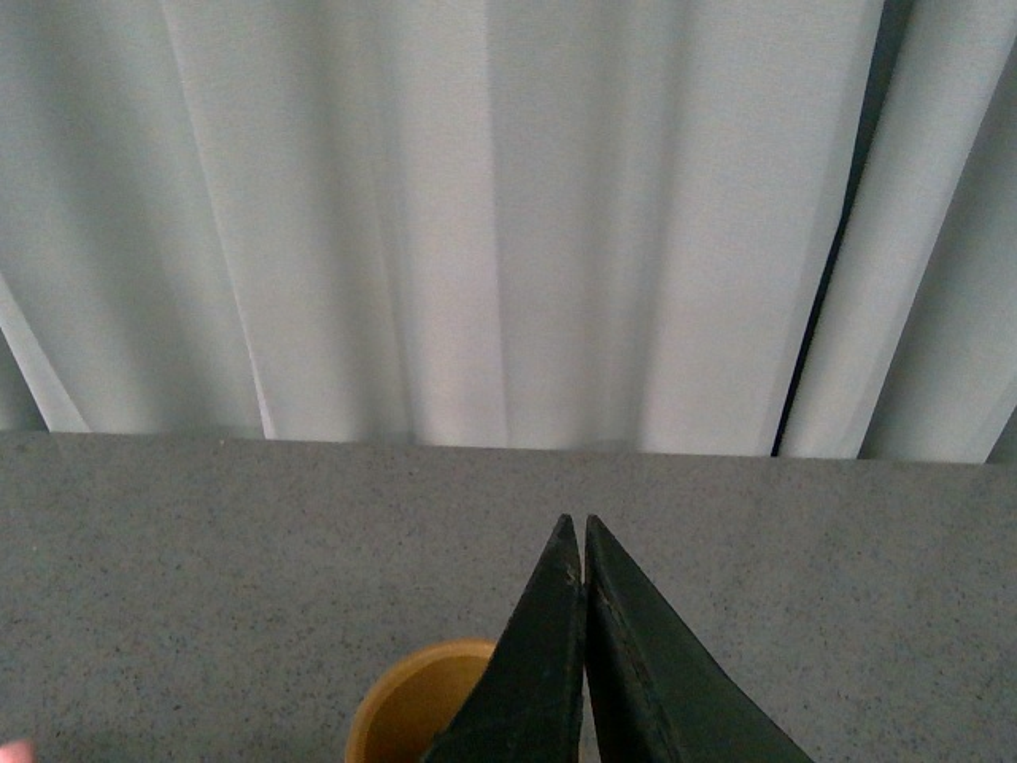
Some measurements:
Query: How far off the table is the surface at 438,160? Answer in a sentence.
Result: The surface at 438,160 is 0.249 m above the table.
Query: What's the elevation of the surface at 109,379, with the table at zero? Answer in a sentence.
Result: Measured up from the table, the surface at 109,379 is at 0.060 m.
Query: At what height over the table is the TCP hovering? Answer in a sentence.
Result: To bring its tips level with the table, the hand must descend 0.276 m.
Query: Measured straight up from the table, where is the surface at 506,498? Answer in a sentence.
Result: Measured up from the table, the surface at 506,498 is at 0.000 m.
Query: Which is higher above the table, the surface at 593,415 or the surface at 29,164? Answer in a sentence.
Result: Of the surface at 593,415 and the surface at 29,164, the surface at 29,164 is higher.
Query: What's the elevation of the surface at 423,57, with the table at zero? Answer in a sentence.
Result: Measured up from the table, the surface at 423,57 is at 0.312 m.
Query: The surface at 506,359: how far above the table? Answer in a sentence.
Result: Relative to the table, the height of the surface at 506,359 is 0.095 m.
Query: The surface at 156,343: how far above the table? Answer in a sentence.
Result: The surface at 156,343 is 0.086 m above the table.
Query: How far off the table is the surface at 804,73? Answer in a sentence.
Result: The surface at 804,73 is 0.305 m above the table.
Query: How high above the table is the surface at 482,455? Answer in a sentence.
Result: The surface at 482,455 is 0.000 m above the table.
